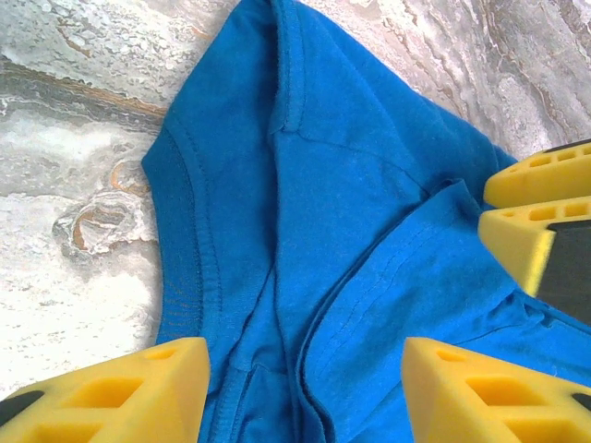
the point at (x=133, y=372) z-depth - 2.8 in
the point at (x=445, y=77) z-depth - 9.4 in
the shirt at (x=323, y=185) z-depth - 6.8 in
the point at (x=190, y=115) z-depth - 5.9 in
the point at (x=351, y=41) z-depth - 6.7 in
